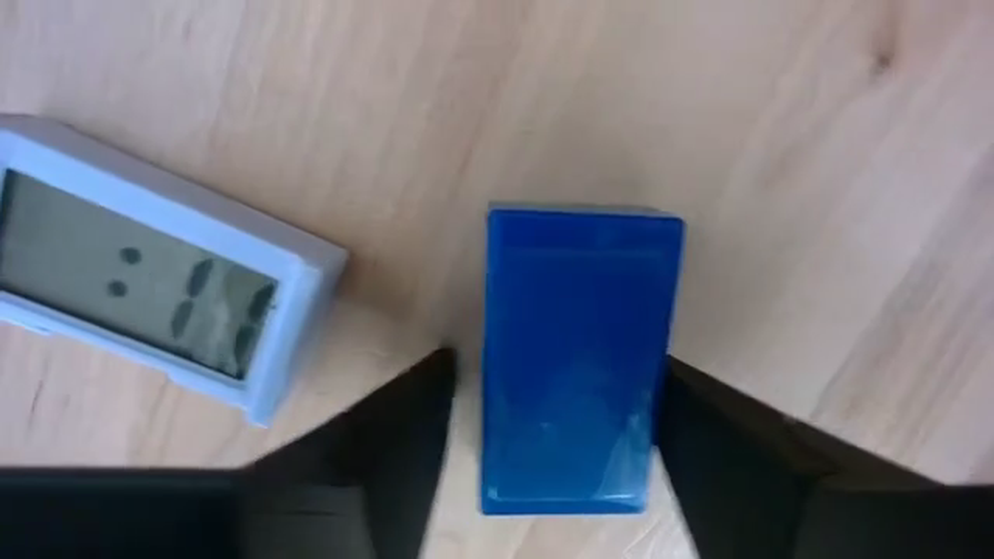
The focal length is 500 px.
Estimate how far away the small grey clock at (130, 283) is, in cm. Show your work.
Actual span ≈ 3.2 cm
Edges: (102, 347), (178, 177)
Span in the image = √((178 − 102)² + (347 − 177)²) = 186 px
Depth = focal length × actual span ÷ span in the image = 500 × 3.2 ÷ 186 = 8.6 cm
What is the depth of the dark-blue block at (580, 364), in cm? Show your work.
Actual span ≈ 5.3 cm
Edges: (575, 514), (586, 207)
Span in the image = √((586 − 575)² + (514 − 207)²) = 307 px
Depth = focal length × actual span ÷ span in the image = 500 × 5.3 ÷ 307 = 8.6 cm
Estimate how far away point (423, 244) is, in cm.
9.5
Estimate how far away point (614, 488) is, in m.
0.087
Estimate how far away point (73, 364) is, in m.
0.098
